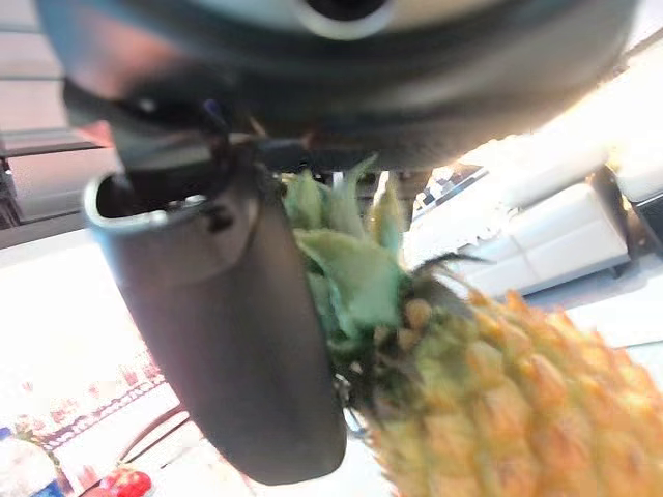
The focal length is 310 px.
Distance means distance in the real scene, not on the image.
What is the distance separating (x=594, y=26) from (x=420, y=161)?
0.03 m

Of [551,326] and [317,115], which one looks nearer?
[317,115]

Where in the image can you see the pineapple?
(487, 383)

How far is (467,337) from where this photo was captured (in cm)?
7.9

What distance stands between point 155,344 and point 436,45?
0.07 m

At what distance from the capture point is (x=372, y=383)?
8.3 centimetres

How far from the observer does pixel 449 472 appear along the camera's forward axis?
0.233 feet

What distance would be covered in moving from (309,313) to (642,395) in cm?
8.3

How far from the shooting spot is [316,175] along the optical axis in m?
0.08

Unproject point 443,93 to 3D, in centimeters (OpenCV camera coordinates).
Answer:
(1.7, -2.4, 4.7)

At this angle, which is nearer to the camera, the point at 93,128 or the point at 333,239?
the point at 93,128

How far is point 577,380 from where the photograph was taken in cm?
7.4

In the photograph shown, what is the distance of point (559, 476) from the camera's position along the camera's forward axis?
6.4 centimetres

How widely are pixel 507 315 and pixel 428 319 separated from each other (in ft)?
0.07

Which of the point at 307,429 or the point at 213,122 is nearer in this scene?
the point at 213,122

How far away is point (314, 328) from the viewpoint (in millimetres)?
71

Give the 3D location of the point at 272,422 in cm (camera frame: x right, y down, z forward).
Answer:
(-1.4, 4.1, 7.5)

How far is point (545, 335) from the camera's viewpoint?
81 millimetres
